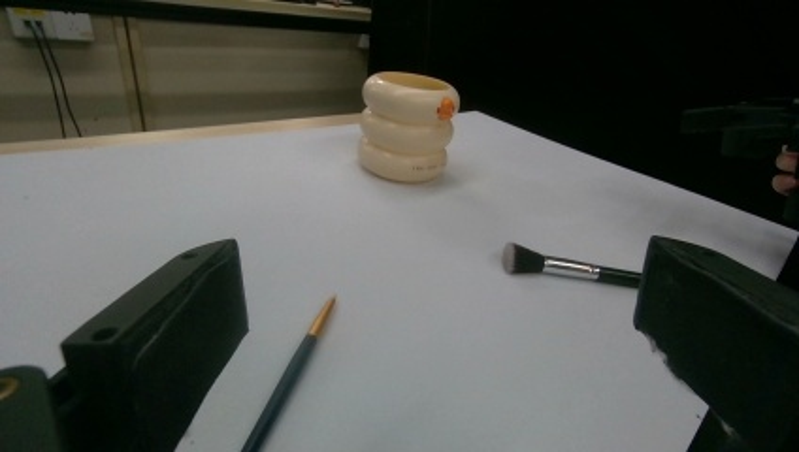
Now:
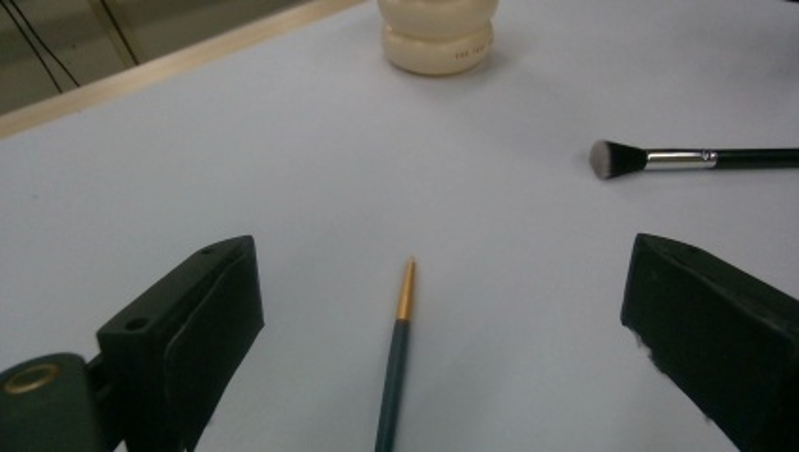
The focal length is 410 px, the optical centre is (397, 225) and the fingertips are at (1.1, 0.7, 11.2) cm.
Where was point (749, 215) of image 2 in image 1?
[617, 317]
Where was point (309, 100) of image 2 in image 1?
[286, 178]
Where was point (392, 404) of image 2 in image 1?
[279, 399]
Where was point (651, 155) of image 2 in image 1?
[548, 261]
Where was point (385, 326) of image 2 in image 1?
[296, 337]
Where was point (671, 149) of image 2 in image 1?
[564, 259]
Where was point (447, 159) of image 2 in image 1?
[387, 237]
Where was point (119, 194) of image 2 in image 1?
[98, 208]
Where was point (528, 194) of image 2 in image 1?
[445, 273]
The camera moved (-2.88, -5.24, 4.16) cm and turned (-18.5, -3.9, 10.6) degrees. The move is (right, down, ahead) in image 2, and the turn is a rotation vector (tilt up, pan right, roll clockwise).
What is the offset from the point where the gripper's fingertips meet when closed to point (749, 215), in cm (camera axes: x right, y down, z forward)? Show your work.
Match in image 1: (617, 317)
Lens distortion: small
Corrected for the turn = (617, 317) rotated by (18.5, 3.9, -10.6) degrees = (655, 138)
Shift in x = 655 - 749 = -94 px
Pixels from centre = 655 - 397 = 258 px
Depth = (focal length × move right - pixels from centre × move ahead) / shift = (410 × (-2.88) - 258 × 4.16) / (-94) = (-1180.8 - 1073.28) / (-94) = -2254.08 / (-94) = 24.0 cm
Right of the camera ≈ 20.9 cm
Down from the camera ≈ -0.6 cm
From the fingertips = (right, down, depth) - fingertips = (20.9, -0.6, 24.0) - (1.1, 0.7, 11.2) = (19.8, -1.3, 12.8) cm
Would the fingertips close on that exact spot? no
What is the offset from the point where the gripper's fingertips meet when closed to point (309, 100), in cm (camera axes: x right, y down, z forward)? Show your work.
Match in image 1: (286, 178)
Lens distortion: small
Corrected for the turn = (286, 178) rotated by (18.5, 3.9, -10.6) degrees = (287, 58)
Shift in y = 58 - 100 = -42 px
Pixels from centre = 58 - 225 = -167 px
Depth = (focal length × move down - pixels from centre × move ahead) / shift = (410 × (-5.24) - (-167) × 4.16) / (-42) = (-2148.4 - (-694.72)) / (-42) = -1453.68 / (-42) = 34.6 cm
Right of the camera = (x - centre x) × depth / focal length = (309 - 397) × 34.6 / 410 = -7.4 cm
Down from the camera = (y - centre y) × depth / focal length = (100 - 225) × 34.6 / 410 = -10.5 cm
From the fingertips = (right, down, depth) - fingertips = (-7.4, -10.5, 34.6) - (1.1, 0.7, 11.2) = (-8.5, -11.2, 23.4) cm
Would the fingertips close on that exact spot? no
